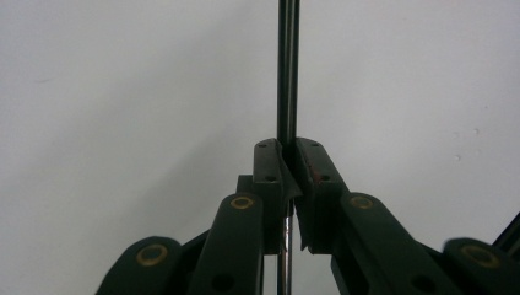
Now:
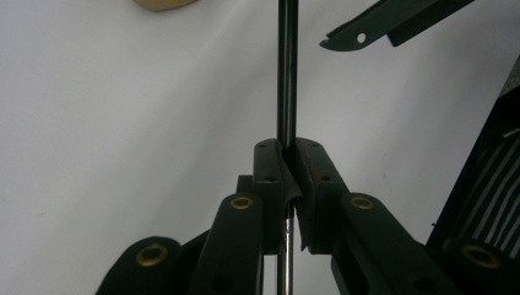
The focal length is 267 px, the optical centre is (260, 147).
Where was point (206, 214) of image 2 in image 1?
[248, 131]
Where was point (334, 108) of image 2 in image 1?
[431, 40]
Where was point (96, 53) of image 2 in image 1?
out of view
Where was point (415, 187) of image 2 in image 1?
[506, 159]
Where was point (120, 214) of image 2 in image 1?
[140, 106]
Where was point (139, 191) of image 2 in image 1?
[169, 82]
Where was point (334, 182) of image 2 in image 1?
on the gripper
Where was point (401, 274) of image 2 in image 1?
on the gripper
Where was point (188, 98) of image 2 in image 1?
out of view
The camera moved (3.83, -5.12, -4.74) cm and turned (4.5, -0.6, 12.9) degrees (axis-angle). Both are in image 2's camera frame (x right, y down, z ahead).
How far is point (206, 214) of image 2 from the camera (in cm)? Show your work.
Same point in image 1: (248, 131)
Lens distortion: small
Without the rotation = (248, 131) rotated by (-4.5, 0.6, -12.9) degrees = (250, 155)
Shift in y = 155 − 214 = -59 px
Pixels from centre = 155 − 147 = 8 px
Depth = (focal length × move down − pixels from centre × move ahead) / shift = (267 × (-5.12) − 8 × (-4.74)) / (-59) = (-1367.04 − (-37.92)) / (-59) = -1329.12 / (-59) = 22.5 cm
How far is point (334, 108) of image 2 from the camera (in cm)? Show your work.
Same point in image 1: (431, 40)
Lens distortion: small
Without the rotation = (431, 40) rotated by (-4.5, 0.6, -12.9) degrees = (404, 29)
Shift in y = 29 − 108 = -79 px
Pixels from centre = 29 − 147 = -118 px
Depth = (focal length × move down − pixels from centre × move ahead) / shift = (267 × (-5.12) − (-118) × (-4.74)) / (-79) = (-1367.04 − 559.32) / (-79) = -1926.36 / (-79) = 24.4 cm
